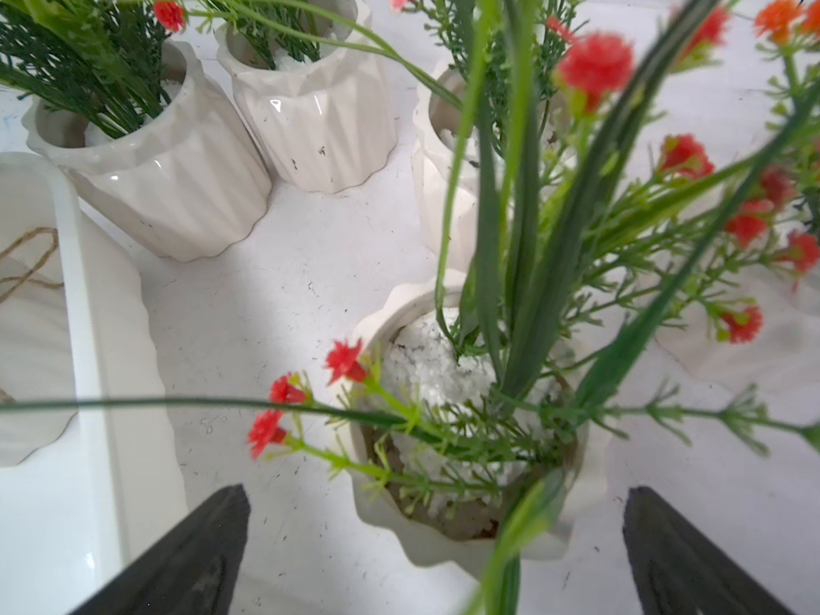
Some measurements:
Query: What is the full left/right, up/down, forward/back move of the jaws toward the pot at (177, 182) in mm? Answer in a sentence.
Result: The pot at (177, 182) is 132 millimeters to the left, 44 millimeters up and 135 millimeters forward.
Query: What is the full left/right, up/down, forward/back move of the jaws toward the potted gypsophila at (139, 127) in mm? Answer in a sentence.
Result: The potted gypsophila at (139, 127) is 147 millimeters to the left, 68 millimeters up and 140 millimeters forward.
